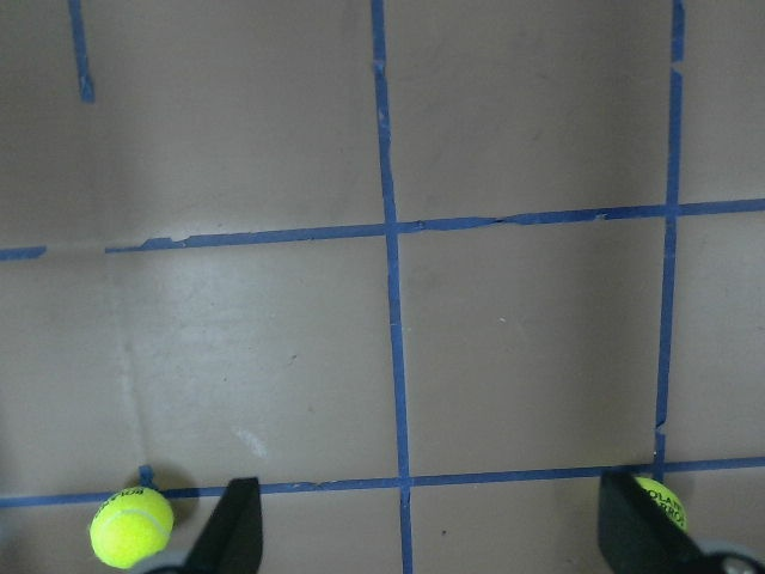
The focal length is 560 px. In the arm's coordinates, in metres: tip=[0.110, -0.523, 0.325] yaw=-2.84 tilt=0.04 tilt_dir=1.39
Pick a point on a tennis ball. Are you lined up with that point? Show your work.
Tennis ball: pixel (132, 526)
Where the gripper would land: (406, 298)
Error right in the picture ≈ -0.239 m
Error up in the picture ≈ -0.187 m
Picture right, in the arm's axes = (cos(yaw), sin(yaw)) = (cos(-2.84), sin(-2.84)) = (-0.955, -0.297)
Picture up, in the arm's axes = (-sin(yaw), cos(yaw)) = (0.297, -0.955)
Move = error right × picture right + error up × picture up = -0.239 × (-0.955, -0.297) + (-0.187) × (0.297, -0.955) = (0.173, 0.250) m
New position = tip + move = (0.110, -0.523) + (0.173, 0.250) = (0.283, -0.273) m
Distance to move = √(0.173² + 0.250²) = 0.304 m
Lined up (within 0.02 m)? 0.304 ≥ 0.02, so no
